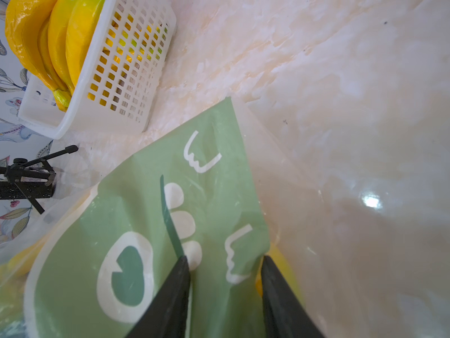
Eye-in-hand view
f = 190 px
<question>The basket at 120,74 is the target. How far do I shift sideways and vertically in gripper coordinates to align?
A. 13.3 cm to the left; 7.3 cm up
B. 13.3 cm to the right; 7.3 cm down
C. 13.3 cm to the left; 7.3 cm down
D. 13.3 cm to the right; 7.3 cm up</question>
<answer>A.</answer>
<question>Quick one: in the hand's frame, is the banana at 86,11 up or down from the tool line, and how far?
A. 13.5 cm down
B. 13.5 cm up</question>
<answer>B.</answer>
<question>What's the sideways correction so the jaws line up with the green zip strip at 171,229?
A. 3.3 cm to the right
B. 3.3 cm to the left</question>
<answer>B.</answer>
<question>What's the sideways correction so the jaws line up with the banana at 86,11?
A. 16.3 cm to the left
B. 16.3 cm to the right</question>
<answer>A.</answer>
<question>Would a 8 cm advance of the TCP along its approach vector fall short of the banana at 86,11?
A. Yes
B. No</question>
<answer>A.</answer>
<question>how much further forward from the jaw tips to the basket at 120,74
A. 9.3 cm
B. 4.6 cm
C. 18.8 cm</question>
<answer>C.</answer>
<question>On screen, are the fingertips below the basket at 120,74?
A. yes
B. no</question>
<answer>A.</answer>
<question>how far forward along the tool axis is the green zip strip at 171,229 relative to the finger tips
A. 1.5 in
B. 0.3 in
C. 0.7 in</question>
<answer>C.</answer>
